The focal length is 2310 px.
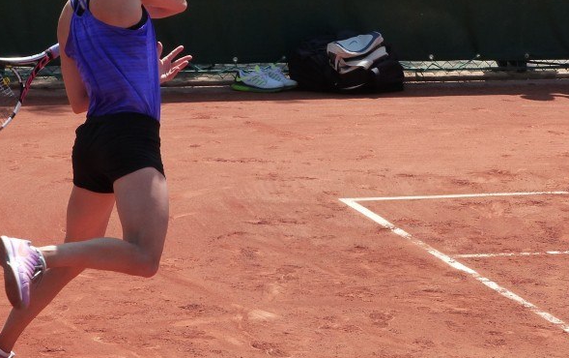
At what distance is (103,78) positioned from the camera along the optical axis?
7799mm

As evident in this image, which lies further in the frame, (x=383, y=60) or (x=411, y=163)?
(x=383, y=60)

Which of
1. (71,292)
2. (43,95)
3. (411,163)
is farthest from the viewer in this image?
(43,95)

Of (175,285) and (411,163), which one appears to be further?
(411,163)

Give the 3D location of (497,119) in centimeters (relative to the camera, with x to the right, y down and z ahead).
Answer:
(186, -52, 2024)

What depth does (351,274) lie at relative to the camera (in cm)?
1172

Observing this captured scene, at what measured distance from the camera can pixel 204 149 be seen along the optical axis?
17136 millimetres

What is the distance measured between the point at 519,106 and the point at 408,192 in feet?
22.7

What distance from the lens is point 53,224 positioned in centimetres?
1322

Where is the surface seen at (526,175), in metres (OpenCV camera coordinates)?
(1.65, -0.02, 15.83)

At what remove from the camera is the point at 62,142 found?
1740 centimetres

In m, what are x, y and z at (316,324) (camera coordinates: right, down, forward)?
(0.14, 0.65, 10.26)

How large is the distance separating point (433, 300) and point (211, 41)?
1278 cm

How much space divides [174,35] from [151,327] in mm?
13490

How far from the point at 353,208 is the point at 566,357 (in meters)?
4.68

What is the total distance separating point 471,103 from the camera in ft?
72.3

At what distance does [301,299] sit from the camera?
431 inches

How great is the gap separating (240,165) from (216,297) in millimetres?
5222

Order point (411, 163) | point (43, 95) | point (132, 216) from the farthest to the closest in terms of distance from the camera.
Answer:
point (43, 95) > point (411, 163) > point (132, 216)

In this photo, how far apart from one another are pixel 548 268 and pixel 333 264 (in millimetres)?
1108

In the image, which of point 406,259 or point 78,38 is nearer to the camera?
point 78,38

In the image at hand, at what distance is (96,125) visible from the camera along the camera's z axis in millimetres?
7835

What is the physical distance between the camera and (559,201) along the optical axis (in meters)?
14.5
